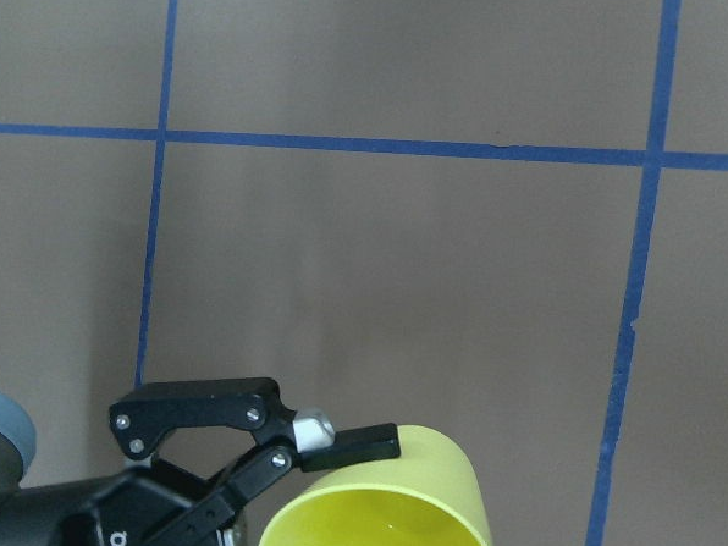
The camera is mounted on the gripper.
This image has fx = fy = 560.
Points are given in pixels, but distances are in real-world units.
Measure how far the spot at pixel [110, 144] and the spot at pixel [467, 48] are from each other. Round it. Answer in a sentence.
It's about 13 in.
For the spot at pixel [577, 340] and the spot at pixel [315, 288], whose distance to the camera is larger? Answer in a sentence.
I'd go with the spot at pixel [315, 288].
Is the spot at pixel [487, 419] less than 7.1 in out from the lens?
No.
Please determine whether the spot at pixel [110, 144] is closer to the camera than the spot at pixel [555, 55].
No.
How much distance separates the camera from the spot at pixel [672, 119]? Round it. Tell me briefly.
Estimated at 13 in.
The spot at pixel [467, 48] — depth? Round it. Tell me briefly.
Roughly 15 in from the viewpoint.
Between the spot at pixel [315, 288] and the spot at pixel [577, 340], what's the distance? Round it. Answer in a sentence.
My estimate is 7 in.
